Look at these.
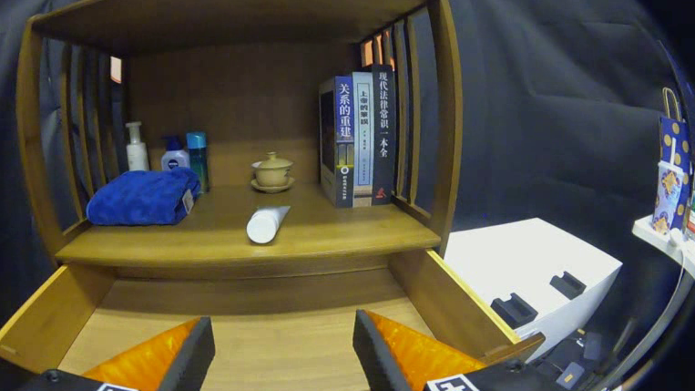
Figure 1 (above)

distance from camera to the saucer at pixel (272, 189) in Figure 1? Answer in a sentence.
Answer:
The distance from the camera to the saucer at pixel (272, 189) in Figure 1 is 59.8 cm.
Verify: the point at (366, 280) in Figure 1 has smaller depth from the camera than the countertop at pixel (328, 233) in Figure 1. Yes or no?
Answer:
no
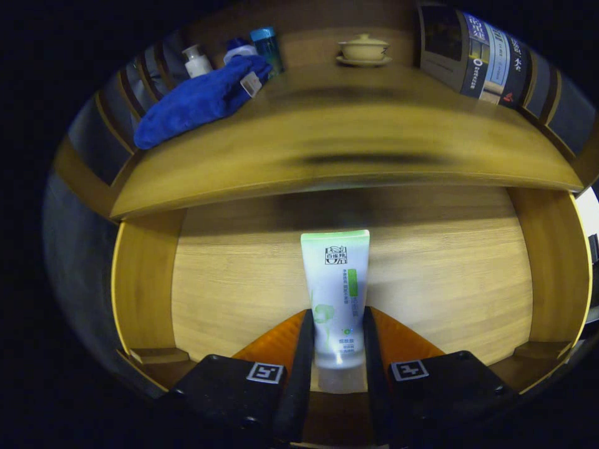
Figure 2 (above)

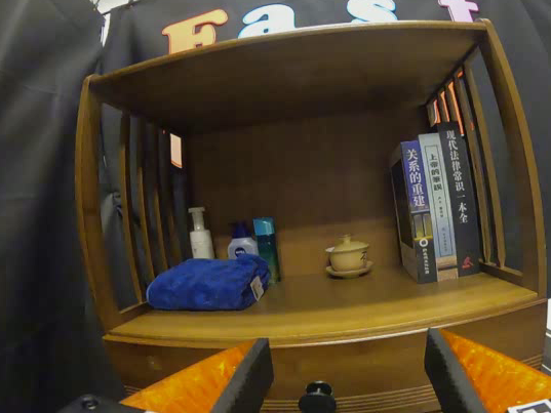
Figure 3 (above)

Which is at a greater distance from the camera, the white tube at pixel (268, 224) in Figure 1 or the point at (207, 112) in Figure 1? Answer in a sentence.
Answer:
Between the white tube at pixel (268, 224) in Figure 1 and the point at (207, 112) in Figure 1, the greater distance from the camera belongs to the point at (207, 112) in Figure 1.
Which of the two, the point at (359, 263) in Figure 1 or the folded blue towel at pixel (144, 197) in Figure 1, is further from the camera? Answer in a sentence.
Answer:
Of the point at (359, 263) in Figure 1 and the folded blue towel at pixel (144, 197) in Figure 1, the one sitting further away is the point at (359, 263) in Figure 1.
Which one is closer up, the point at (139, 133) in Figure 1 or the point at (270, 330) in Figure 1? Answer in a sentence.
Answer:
Between the point at (139, 133) in Figure 1 and the point at (270, 330) in Figure 1, the lens is nearest to the point at (270, 330) in Figure 1.
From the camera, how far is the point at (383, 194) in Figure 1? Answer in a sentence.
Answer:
The range from the camera to the point at (383, 194) in Figure 1 is 53.7 cm.
